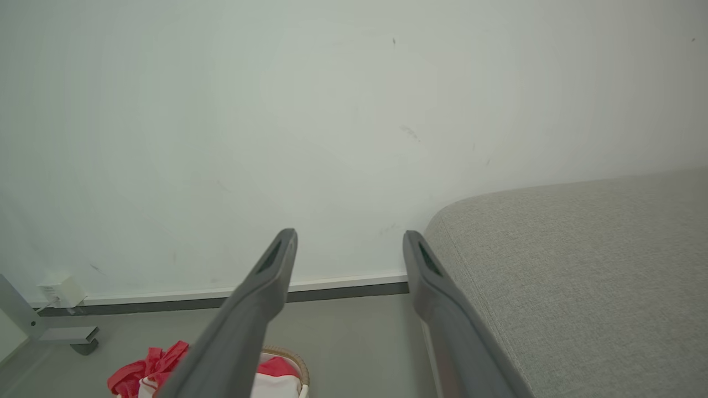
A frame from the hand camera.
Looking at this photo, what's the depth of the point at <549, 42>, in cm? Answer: About 45.8 cm.
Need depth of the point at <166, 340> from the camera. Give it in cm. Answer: 71.1 cm from the camera.
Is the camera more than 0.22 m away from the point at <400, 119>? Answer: yes
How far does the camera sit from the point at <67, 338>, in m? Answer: Somewhere near 0.661 m.
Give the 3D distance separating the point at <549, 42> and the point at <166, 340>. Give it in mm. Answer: Straight line: 1104 mm.
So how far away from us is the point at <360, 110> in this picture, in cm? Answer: About 53.0 cm from the camera.
